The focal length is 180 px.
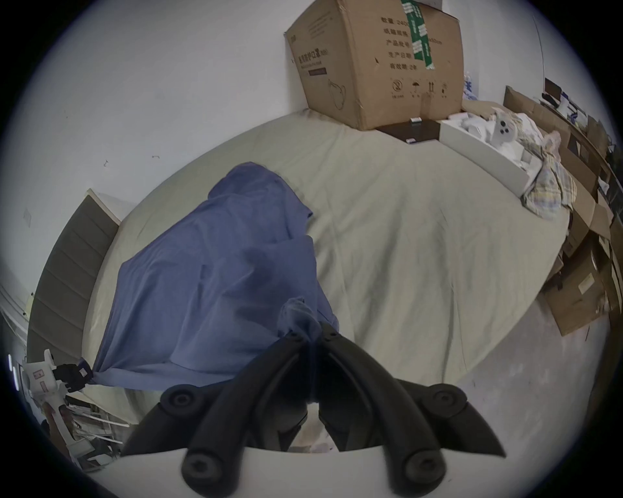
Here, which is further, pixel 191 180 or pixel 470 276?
pixel 191 180

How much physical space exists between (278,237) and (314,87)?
0.805 m

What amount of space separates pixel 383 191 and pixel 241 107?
0.938 metres

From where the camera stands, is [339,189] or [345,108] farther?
[345,108]

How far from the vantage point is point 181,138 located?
0.734 m

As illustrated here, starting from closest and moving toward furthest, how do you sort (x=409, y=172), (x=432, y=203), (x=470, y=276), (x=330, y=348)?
(x=330, y=348) → (x=470, y=276) → (x=432, y=203) → (x=409, y=172)

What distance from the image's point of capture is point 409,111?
45.4 centimetres

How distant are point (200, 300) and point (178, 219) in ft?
1.113

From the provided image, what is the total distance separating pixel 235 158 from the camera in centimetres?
59.5

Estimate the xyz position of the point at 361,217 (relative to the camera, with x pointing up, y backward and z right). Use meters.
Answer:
(0.050, -0.280, 0.079)

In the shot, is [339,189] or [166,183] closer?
[339,189]

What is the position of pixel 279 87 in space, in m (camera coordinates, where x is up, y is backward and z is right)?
(0.868, -0.730, -0.172)

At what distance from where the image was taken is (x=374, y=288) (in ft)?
0.691

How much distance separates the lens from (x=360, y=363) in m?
0.066

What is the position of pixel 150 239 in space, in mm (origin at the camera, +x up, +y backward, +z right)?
(32, -449, -524)

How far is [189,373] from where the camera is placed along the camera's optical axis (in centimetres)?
18.3

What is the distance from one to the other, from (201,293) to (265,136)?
0.681 m

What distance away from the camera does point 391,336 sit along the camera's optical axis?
6.83 inches

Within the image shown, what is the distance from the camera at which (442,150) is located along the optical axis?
0.352 m

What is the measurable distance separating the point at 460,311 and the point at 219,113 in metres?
1.183

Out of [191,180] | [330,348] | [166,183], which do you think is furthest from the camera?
[166,183]

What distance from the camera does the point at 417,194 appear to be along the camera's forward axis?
11.13 inches

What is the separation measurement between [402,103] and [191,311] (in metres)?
0.773
